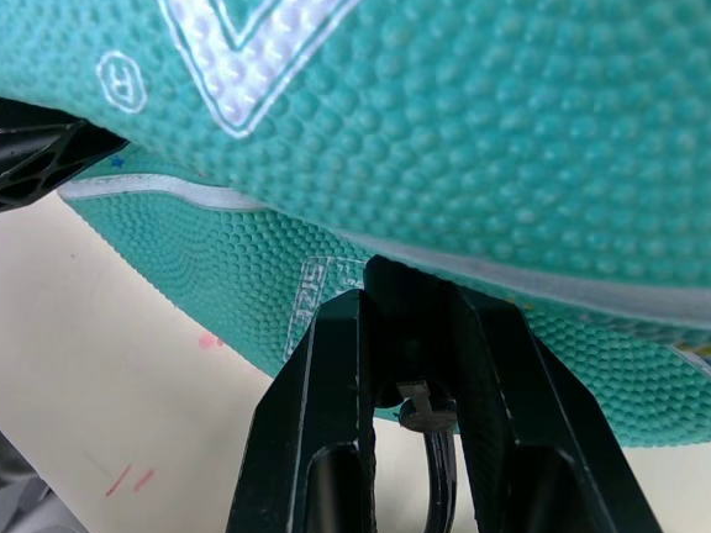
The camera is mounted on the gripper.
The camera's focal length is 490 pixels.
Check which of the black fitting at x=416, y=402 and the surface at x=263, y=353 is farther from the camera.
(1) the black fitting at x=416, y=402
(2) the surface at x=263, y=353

(2)

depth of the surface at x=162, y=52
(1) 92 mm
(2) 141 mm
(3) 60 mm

(3)

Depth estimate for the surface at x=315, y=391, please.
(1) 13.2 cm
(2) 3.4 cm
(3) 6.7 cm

(3)

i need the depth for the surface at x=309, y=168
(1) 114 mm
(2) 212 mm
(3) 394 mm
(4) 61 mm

(4)

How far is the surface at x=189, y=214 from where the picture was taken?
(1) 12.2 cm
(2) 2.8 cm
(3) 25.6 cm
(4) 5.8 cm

(1)

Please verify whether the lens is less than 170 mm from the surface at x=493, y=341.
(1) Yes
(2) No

(1)

